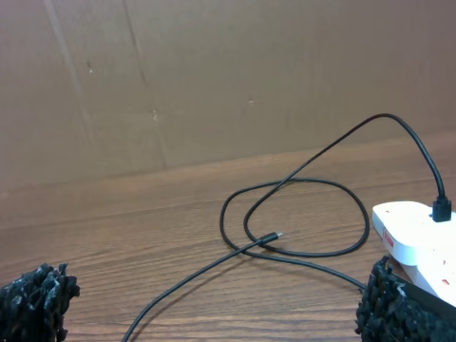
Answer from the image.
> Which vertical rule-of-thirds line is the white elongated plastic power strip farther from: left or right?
Left
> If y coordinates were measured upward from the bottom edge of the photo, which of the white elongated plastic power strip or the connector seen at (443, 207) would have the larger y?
The connector
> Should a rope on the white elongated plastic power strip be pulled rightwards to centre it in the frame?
No
